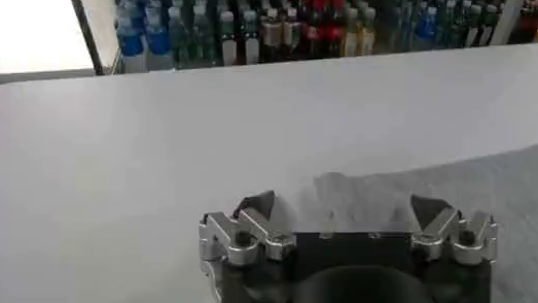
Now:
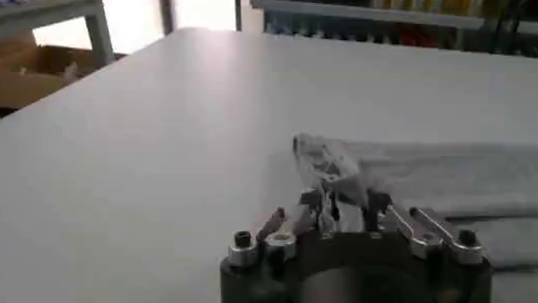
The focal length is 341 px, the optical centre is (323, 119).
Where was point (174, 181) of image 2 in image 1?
out of view
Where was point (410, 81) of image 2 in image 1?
[457, 147]
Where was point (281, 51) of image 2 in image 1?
[220, 118]
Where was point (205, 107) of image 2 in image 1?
out of view
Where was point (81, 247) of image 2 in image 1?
out of view
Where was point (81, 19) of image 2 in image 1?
out of view
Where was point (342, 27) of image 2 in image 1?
out of view
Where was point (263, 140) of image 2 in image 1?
out of view
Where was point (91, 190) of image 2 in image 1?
out of view
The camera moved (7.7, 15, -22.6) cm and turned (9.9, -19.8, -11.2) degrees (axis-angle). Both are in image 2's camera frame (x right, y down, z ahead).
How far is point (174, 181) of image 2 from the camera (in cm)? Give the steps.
Match in image 1: out of view, so can't triangulate
Estimated depth ≈ 24.0 cm
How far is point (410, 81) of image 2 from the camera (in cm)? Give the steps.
Match in image 1: (457, 147)
Lens distortion: small
Without the rotation = (457, 147) rotated by (-9.9, 19.8, 11.2) degrees = (614, 269)
Parallax in x = 614 − 410 = 204 px
Pixels from centre = 614 − 323 = 291 px
Depth = (focal length × move right − pixels from centre × move ahead) ÷ parallax = (341 × 7.7 − 291 × (-22.6)) ÷ 204 = (2625.7 − (-6576.6)) ÷ 204 = 9202.3 ÷ 204 = 45.1 cm
